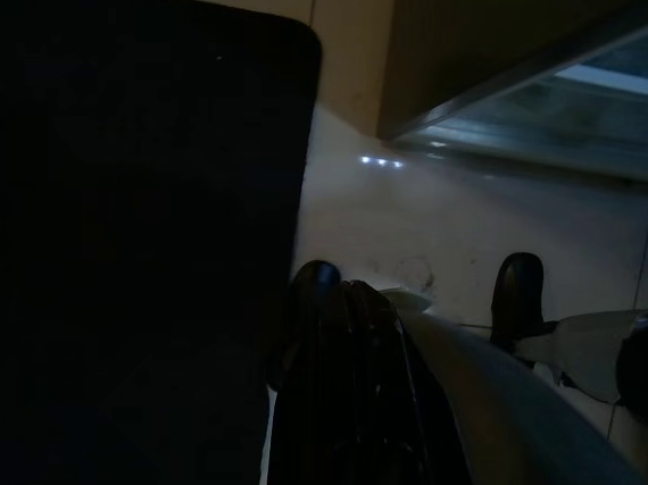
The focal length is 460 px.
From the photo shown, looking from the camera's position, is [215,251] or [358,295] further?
[215,251]

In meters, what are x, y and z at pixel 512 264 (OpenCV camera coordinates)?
(0.268, 0.031, 0.648)

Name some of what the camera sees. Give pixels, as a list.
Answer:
- black mat (123, 254)

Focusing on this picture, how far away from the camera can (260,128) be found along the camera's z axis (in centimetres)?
57.2

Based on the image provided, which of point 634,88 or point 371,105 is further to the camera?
point 371,105

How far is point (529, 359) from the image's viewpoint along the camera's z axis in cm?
62.5

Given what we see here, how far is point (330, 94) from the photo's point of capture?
0.589 meters

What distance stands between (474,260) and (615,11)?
480 millimetres

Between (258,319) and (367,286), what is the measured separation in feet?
1.649

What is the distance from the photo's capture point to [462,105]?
0.350 metres

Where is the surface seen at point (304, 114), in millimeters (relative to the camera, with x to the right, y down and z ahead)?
(-26, -165, 582)

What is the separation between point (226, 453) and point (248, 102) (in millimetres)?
454

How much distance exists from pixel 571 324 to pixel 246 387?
15.55 inches

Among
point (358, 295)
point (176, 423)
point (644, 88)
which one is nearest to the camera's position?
point (358, 295)

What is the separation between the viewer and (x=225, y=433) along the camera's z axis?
584 mm

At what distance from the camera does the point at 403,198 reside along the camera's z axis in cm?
61.4

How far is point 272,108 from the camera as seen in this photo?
0.571 m

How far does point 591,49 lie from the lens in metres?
0.219
